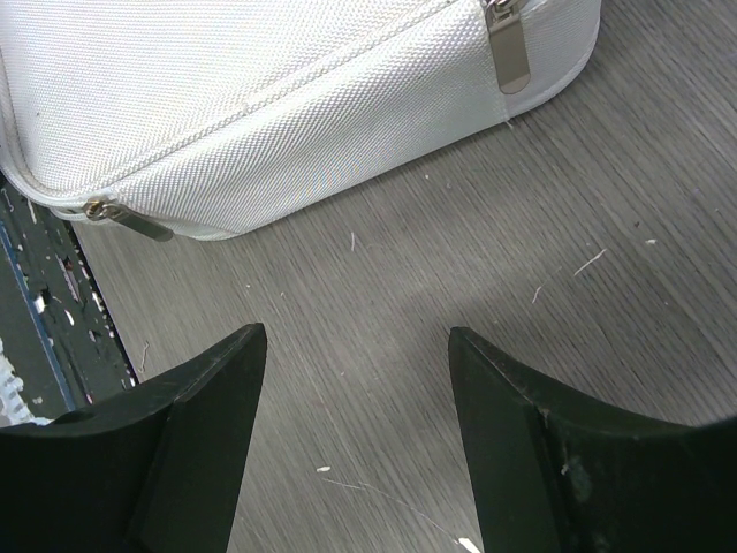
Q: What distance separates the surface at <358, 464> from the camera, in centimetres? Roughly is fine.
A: Somewhere near 24 centimetres.
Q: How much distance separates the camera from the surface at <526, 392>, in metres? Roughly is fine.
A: Roughly 0.09 metres.
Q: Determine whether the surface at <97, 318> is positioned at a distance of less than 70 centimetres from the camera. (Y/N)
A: Y
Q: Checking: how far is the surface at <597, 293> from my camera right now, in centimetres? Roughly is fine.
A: Somewhere near 20 centimetres.
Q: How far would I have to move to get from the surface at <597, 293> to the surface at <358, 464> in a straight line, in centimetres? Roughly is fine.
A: Best guess: 14 centimetres.
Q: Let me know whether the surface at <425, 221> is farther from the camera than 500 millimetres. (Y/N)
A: N
